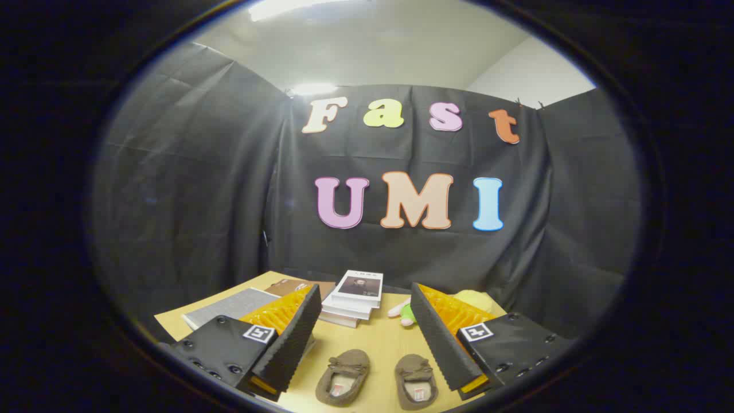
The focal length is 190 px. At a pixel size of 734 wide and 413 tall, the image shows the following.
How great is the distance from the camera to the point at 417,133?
3.062ft

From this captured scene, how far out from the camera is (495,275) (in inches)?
30.60

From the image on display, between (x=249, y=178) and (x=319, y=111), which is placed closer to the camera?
(x=249, y=178)

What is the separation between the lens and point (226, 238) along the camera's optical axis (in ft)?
2.416

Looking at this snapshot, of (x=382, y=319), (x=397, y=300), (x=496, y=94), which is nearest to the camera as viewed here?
(x=382, y=319)

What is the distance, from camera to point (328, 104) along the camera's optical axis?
3.439 feet

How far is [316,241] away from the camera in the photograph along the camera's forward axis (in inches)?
39.88

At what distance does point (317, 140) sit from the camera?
3.418ft

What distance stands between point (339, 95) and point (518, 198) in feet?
4.415

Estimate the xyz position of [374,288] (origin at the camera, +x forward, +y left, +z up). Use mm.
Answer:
(608, -10, -299)

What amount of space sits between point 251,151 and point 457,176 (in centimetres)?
115.5

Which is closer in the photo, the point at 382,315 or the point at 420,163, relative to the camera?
the point at 382,315

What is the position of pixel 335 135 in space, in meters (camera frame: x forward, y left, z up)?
(1.019, 0.220, 0.540)

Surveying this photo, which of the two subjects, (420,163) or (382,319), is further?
(420,163)

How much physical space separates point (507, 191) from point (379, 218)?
716 mm

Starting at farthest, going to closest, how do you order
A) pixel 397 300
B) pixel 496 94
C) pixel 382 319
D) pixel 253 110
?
pixel 496 94 → pixel 253 110 → pixel 397 300 → pixel 382 319

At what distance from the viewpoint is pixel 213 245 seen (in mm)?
652

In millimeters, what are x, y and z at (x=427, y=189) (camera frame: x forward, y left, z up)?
(905, -278, 140)

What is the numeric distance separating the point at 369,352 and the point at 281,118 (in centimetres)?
151.2

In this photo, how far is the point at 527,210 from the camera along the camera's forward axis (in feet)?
2.470

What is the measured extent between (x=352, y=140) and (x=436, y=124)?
19.43 inches

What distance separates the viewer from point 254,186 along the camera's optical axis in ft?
3.002

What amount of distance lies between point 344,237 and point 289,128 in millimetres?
909
